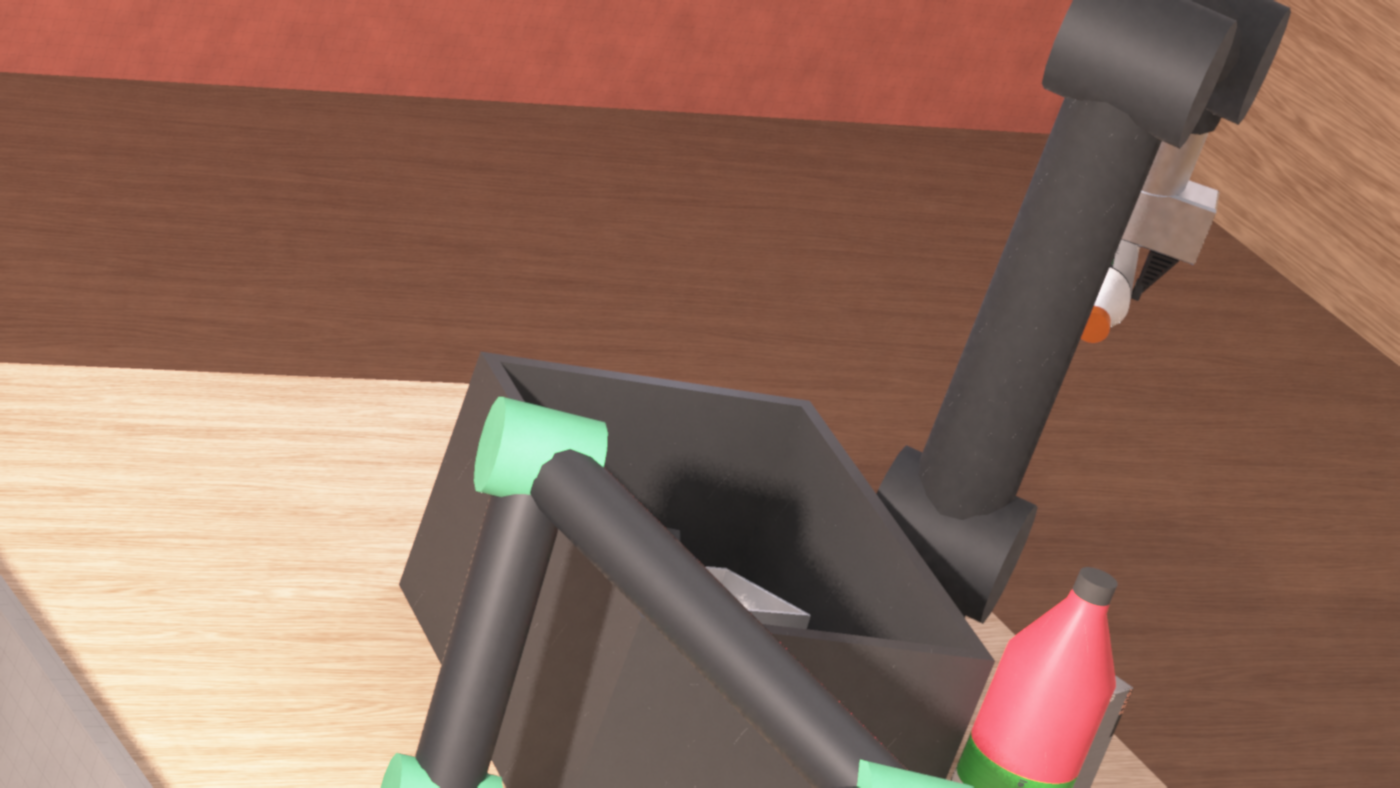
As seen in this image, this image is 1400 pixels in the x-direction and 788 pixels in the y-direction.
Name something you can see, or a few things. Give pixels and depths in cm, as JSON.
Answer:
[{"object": "bottle", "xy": [1046, 696], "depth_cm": 335.5}]

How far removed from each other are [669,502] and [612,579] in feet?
2.10

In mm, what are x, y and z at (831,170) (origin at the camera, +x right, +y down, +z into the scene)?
(195, -332, 6667)

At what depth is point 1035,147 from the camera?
7.07 meters

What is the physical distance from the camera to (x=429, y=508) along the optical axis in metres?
3.63

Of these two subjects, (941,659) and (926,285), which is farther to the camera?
(926,285)

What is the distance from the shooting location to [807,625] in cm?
363.7

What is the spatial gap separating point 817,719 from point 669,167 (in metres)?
3.55

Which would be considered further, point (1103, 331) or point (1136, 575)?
point (1136, 575)

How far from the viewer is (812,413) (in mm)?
3691

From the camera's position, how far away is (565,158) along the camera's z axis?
20.834ft

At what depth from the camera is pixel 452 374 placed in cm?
557.2

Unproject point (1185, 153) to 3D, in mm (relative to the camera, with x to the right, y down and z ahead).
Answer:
(415, -206, 3835)

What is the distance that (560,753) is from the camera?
3.35 meters

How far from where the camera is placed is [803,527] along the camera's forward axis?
3.67 m

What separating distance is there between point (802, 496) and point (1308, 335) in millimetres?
3163

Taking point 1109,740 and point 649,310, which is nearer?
point 1109,740

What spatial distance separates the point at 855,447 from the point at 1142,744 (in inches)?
26.86
